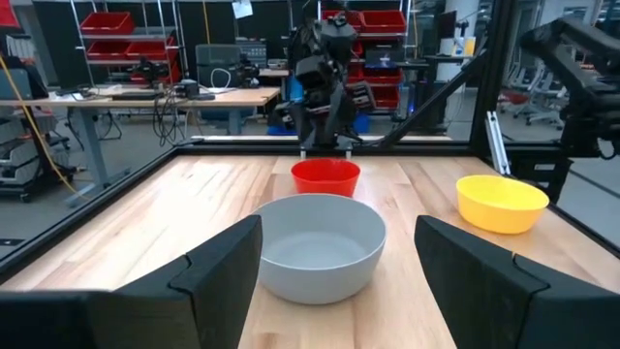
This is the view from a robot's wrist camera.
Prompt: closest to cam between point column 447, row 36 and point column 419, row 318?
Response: Point column 419, row 318 is nearer.

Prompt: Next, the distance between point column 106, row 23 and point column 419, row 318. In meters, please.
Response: Straight line: 4.59 meters.

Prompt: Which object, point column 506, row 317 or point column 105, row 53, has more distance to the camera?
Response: Point column 105, row 53 lies farther out.

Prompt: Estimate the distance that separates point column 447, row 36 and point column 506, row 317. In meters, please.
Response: They're about 4.14 meters apart.

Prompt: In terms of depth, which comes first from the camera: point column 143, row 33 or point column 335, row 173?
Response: Point column 335, row 173 is closer to the camera.

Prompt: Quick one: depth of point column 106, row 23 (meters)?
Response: Close to 3.62 meters.

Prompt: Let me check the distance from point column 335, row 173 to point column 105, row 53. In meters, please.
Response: Roughly 4.10 meters.

